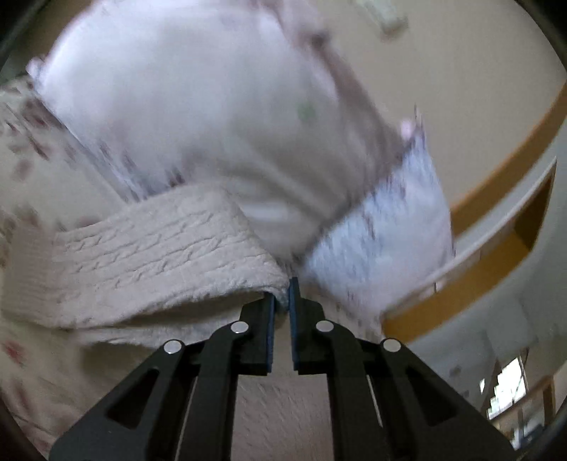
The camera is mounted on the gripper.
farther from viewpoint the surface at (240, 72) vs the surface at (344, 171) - The surface at (344, 171).
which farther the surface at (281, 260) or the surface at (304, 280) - The surface at (304, 280).
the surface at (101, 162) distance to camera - 19.7 cm.
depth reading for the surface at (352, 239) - 39.4 cm.
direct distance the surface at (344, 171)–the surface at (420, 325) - 174.0 cm.
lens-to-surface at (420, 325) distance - 139.4 cm.
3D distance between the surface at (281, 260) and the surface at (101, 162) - 30.9 cm.
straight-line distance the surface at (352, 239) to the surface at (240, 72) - 33.3 cm.
